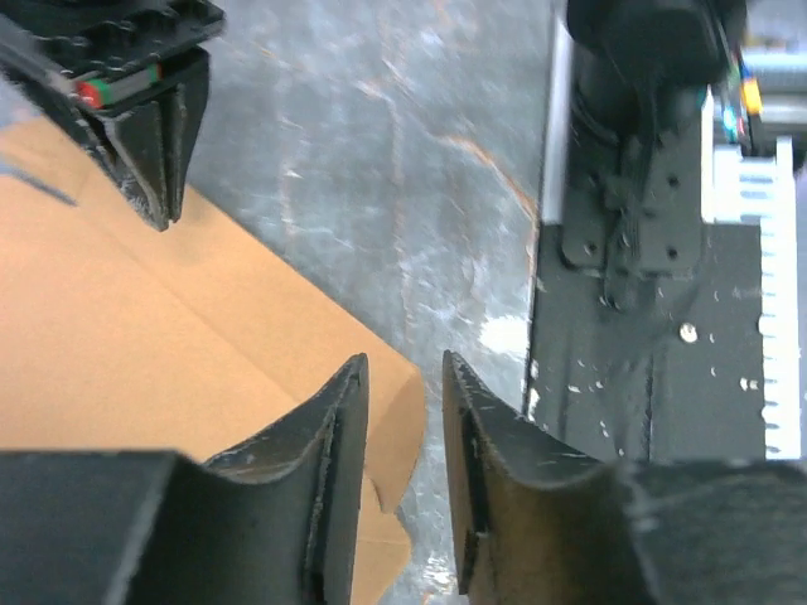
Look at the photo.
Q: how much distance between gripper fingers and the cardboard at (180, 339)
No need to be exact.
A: 20 cm
